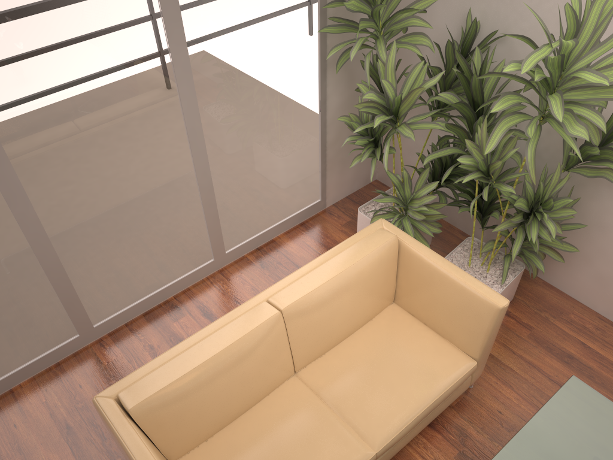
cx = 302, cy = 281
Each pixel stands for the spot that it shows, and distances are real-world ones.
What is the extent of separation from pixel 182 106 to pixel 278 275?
138 cm

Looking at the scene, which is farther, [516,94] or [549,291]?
[549,291]

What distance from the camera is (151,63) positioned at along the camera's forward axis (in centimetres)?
267

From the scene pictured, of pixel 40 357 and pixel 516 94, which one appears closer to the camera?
pixel 516 94

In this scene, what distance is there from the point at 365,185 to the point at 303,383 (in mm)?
2298

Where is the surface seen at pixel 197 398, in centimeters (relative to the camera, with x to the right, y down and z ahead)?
(-46, 52, 233)

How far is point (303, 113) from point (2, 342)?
91.8 inches

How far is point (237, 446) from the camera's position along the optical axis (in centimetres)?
248

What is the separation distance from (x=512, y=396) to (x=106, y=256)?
8.29ft

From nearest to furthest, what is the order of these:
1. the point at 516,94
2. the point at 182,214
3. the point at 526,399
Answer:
1. the point at 516,94
2. the point at 526,399
3. the point at 182,214

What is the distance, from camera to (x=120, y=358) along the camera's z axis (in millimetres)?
3353

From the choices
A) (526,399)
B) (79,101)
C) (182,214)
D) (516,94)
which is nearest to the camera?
(516,94)

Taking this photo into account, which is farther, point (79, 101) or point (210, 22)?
point (210, 22)

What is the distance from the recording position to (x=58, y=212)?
2782 millimetres

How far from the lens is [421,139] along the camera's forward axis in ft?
13.0

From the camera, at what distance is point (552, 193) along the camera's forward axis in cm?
263

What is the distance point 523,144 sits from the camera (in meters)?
3.30

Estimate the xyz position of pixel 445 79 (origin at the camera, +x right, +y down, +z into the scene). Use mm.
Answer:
(849, -1198, 3145)

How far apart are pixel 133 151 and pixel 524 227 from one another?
91.4 inches

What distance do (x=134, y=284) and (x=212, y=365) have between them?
1333mm

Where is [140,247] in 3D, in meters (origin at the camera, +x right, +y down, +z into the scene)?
(-1.00, -0.21, 3.28)

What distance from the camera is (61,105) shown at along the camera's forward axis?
2494 millimetres

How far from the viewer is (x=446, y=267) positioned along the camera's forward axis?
2.71m
